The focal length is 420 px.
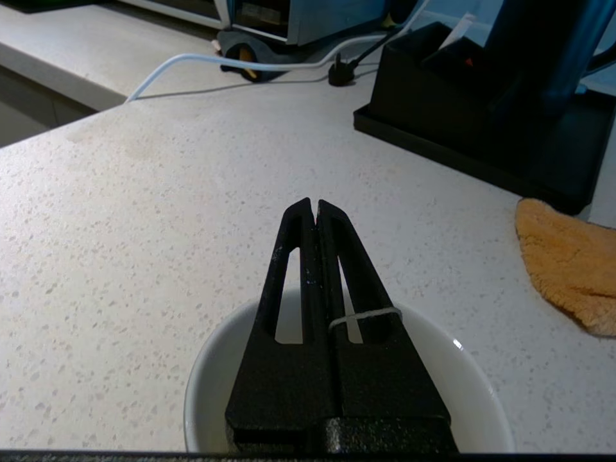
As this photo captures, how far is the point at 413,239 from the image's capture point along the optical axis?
33.8cm

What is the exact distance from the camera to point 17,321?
230 mm

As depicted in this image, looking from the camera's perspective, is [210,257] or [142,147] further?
[142,147]

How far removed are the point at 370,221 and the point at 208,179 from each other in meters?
0.14

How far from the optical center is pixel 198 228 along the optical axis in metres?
0.31

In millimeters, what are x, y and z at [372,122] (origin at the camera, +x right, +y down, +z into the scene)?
(68, -117, 457)

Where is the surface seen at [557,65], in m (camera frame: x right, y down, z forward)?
(0.302, -0.201, 0.530)

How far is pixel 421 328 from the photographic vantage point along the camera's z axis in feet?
0.47

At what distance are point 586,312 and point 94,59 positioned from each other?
62.6cm

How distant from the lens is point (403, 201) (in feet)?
1.24

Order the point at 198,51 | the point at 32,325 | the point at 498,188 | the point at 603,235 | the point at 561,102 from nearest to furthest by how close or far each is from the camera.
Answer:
1. the point at 32,325
2. the point at 603,235
3. the point at 498,188
4. the point at 561,102
5. the point at 198,51

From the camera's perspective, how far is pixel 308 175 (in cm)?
39.1

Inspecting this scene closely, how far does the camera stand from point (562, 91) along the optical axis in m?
0.55

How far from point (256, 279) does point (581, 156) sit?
1.294 ft

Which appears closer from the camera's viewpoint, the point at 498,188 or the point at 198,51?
the point at 498,188

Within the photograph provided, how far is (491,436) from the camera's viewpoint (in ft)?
0.40
